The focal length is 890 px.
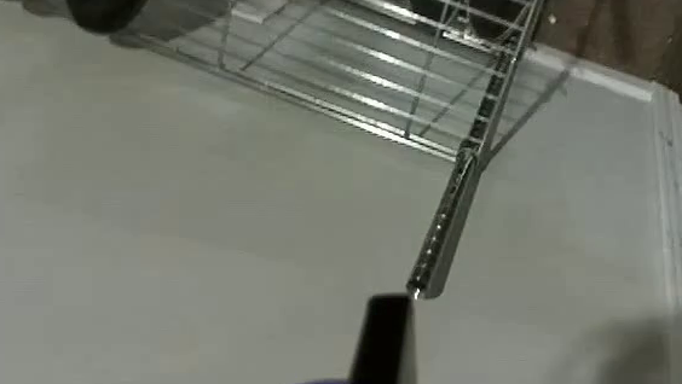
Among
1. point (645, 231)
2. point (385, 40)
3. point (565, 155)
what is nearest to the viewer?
point (645, 231)

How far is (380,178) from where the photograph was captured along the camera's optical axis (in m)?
1.082

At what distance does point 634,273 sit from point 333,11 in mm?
723

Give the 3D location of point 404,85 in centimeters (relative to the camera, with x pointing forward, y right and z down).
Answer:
(133.0, 9.7, -15.8)

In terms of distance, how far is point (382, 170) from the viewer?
3.594 feet

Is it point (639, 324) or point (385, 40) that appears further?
point (385, 40)

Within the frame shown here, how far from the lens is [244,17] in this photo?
1405 millimetres

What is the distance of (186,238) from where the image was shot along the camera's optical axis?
0.899 m

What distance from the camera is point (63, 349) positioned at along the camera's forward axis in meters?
0.740

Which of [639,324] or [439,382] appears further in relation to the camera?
[639,324]

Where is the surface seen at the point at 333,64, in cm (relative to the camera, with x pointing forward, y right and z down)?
(133.3, -0.7, -18.6)

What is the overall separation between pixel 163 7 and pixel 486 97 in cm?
48.3

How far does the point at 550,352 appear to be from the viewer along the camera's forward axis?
0.850m

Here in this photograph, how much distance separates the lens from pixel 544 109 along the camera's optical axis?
138.7 cm

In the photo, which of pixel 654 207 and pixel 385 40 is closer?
pixel 654 207

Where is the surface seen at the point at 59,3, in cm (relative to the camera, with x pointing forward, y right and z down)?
(128.8, -36.6, -25.0)

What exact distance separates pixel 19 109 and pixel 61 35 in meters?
0.213

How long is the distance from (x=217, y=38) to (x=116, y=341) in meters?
0.655

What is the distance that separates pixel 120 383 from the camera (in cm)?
71.9

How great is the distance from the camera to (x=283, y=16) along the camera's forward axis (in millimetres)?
1444

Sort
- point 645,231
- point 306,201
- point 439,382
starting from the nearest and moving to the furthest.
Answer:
point 439,382
point 306,201
point 645,231

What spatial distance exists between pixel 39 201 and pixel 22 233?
54 mm

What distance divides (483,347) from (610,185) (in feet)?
1.517
